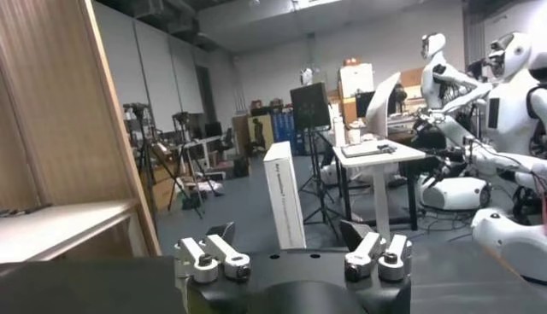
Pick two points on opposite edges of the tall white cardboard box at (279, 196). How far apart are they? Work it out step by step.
True size ≈ 12.0 cm
Endpoints: (270, 198), (297, 194)
Size in pixels = √((297 − 270)² + (198 − 194)²) = 27 px
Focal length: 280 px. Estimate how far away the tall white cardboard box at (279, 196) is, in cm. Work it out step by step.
Distance from the camera = focal length × true size / size in pixels = 280 × 12.0 / 27 = 124.4 cm
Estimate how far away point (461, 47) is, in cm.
695.5
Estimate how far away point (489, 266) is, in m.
0.434
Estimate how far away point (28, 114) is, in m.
1.531
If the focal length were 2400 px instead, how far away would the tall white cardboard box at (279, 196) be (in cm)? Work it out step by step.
Distance from the camera = focal length × true size / size in pixels = 2400 × 12.0 / 27 = 1066.7 cm
